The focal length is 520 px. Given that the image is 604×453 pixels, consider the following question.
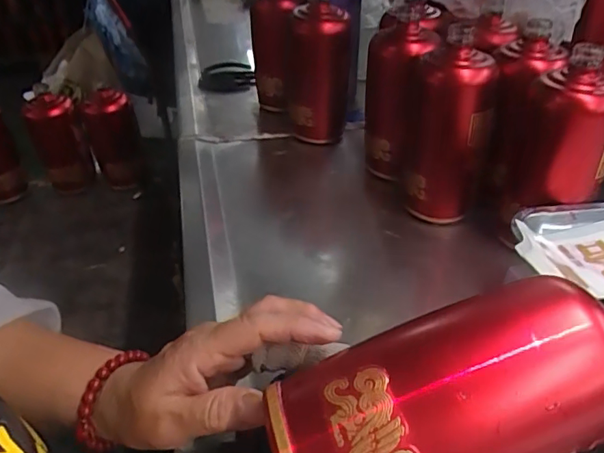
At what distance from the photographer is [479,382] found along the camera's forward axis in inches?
8.92

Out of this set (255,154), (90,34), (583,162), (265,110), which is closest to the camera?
(583,162)

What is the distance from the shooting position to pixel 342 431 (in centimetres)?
21.3

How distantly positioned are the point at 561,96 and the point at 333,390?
34.5 cm

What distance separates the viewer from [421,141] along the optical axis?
58.8cm

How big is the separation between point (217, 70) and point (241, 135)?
0.329 m

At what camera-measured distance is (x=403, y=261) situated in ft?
1.697

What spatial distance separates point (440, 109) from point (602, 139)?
0.551ft

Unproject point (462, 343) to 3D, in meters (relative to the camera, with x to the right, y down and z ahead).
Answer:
(0.077, 0.056, 0.243)

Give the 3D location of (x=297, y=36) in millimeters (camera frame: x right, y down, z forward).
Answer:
(-5, -240, 665)

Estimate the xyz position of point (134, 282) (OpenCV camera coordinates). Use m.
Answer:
(-0.238, 0.081, 0.752)

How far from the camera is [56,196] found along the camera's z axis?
975 millimetres

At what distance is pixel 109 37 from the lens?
59.15 inches

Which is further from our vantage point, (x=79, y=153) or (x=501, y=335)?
(x=79, y=153)

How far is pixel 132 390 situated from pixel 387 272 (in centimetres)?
30.1

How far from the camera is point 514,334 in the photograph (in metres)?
0.237

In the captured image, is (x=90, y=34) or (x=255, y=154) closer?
(x=255, y=154)

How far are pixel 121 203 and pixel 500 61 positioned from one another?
687 millimetres

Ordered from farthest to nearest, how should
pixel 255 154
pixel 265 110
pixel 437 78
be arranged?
pixel 265 110 → pixel 255 154 → pixel 437 78

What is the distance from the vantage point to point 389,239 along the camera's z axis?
0.539 meters

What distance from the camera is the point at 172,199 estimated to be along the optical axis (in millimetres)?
927

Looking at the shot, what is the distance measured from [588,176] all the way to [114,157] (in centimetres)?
75.7

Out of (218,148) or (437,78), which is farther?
(218,148)
